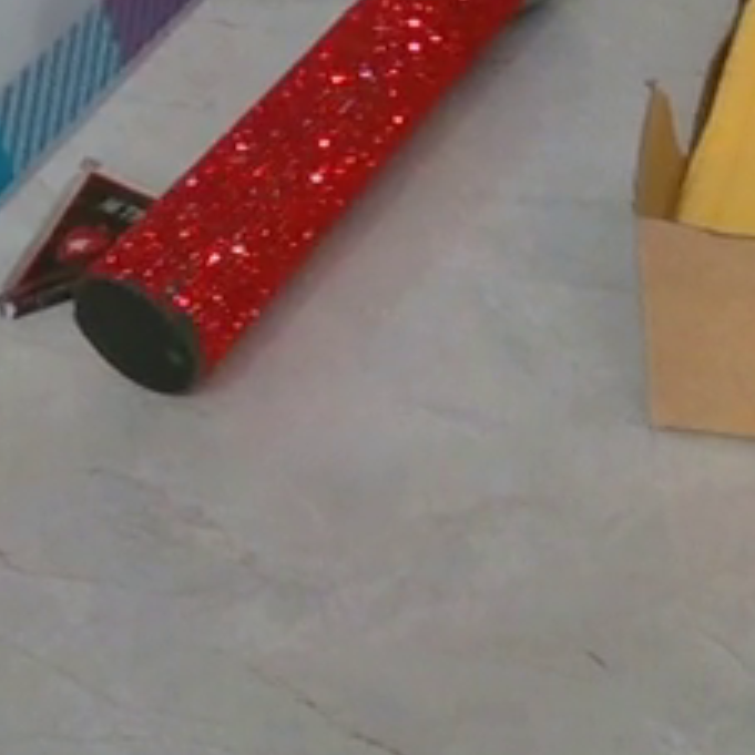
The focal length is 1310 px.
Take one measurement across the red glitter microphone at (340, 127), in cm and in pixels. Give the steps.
Physical span ~ 3.7 cm
Edges: (285, 76), (383, 166)
Apparent span = sqrt((383 - 285)**2 + (166 - 76)**2) = 133 px
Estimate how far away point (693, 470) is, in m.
0.273
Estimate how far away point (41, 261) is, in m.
0.375
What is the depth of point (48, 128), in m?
0.548
